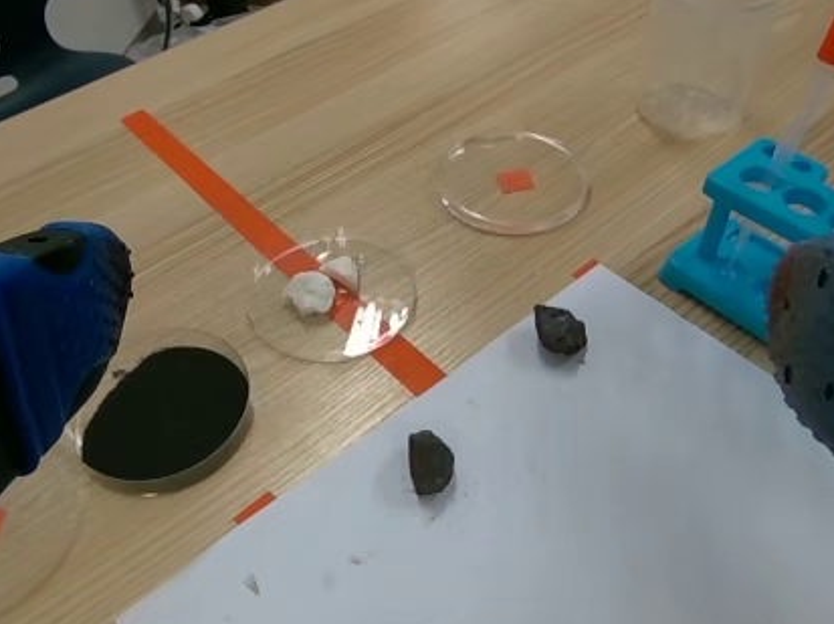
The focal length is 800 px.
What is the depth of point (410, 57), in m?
0.603
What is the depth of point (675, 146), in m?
0.506
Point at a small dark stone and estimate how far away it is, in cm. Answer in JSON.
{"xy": [429, 453], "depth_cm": 33.8}
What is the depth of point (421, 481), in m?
0.337
